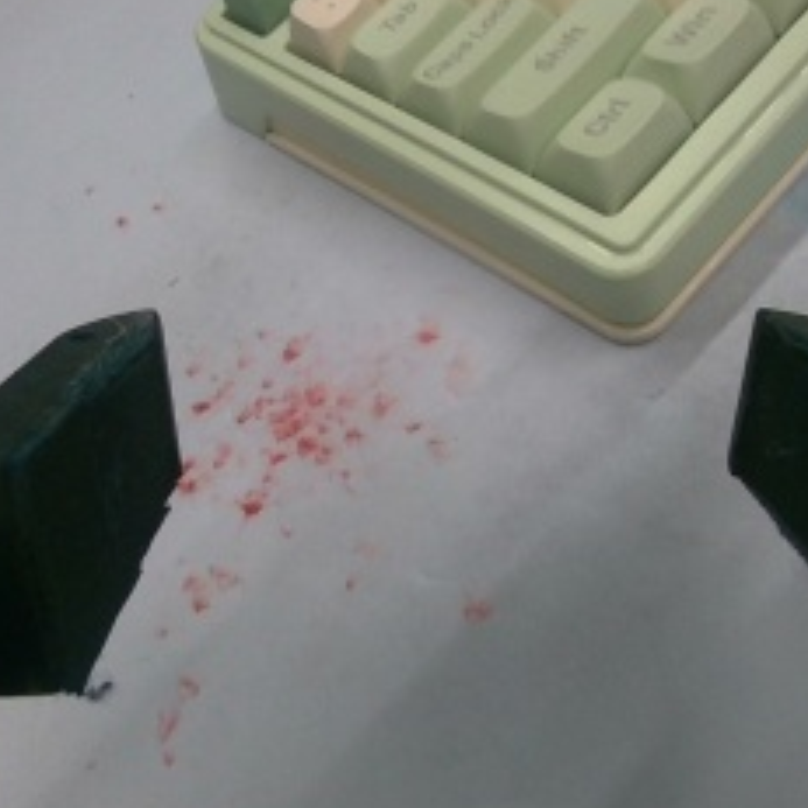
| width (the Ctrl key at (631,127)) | 22 mm |
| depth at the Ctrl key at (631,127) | 127 mm |
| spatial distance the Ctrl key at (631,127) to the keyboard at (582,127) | 8 mm |
